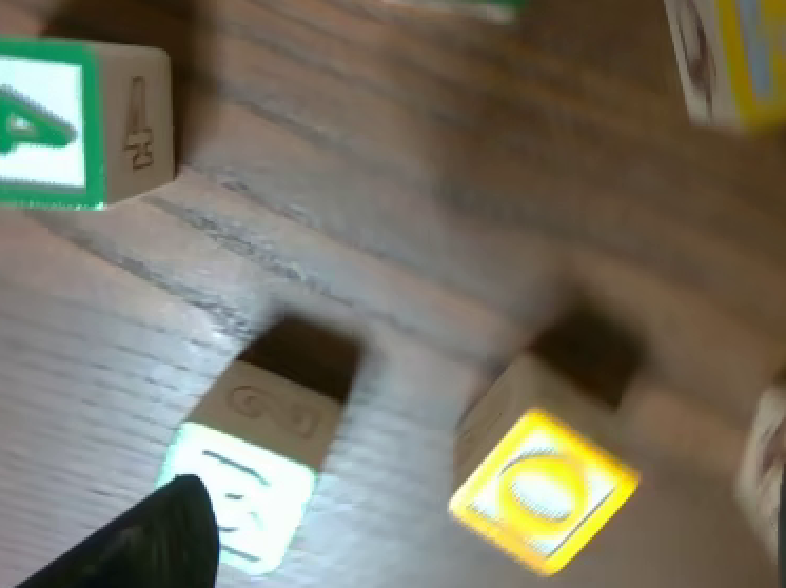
**Question:** Is pulling the pale block near (x=53, y=108) to the right in the photo a way to move it away from the yellow-faced cube near (x=544, y=487)?
a: yes b: no
**Answer:** b

**Question:** A speaker who always confuses left and right asks for 'the left one' of the yellow-faced cube near (x=544, y=487) and the pale block near (x=53, y=108) in this picture. Which do they actually want, the pale block near (x=53, y=108) or the yellow-faced cube near (x=544, y=487)?
a: the pale block b: the yellow-faced cube
**Answer:** b

